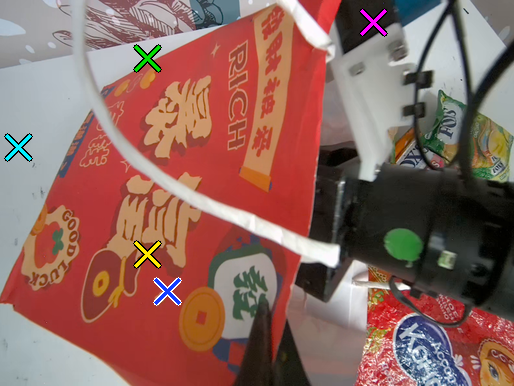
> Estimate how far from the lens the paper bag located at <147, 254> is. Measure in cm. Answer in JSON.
{"result_cm": 13.7}
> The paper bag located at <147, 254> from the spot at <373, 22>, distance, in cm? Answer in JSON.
{"result_cm": 16.6}
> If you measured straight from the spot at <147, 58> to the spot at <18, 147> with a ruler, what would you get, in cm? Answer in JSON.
{"result_cm": 22.2}
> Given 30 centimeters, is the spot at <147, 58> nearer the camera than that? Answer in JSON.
{"result": false}
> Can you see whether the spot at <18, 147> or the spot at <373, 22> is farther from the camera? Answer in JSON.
{"result": "spot at <18, 147>"}
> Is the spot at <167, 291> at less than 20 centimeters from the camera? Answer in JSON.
{"result": true}
